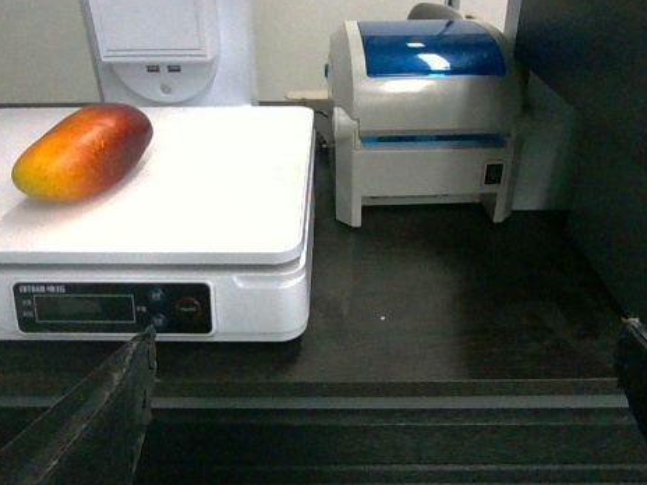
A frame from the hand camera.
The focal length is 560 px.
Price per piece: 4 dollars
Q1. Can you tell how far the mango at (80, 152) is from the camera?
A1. Approx. 0.392 m

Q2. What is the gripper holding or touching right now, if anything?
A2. Nothing that can be seen.

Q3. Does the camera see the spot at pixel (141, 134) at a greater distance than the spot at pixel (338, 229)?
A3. No

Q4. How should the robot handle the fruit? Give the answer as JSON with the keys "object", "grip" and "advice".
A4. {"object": "mango", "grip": "gentle", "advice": "Close slowly around the sides and avoid squeezing hard, so the skin isn't bruised."}

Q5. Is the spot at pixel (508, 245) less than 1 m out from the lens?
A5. Yes

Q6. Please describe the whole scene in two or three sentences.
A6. A red and yellow mango rests on the left side of a white digital scale on a dark surface. Behind and to the right is a pale machine with a blue translucent cover and a black switch. Dark gripper parts show at the lower left and right edges of the photo.

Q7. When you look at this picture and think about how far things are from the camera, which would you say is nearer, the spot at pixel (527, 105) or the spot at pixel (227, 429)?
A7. The spot at pixel (227, 429)

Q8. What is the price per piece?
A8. 4 dollars

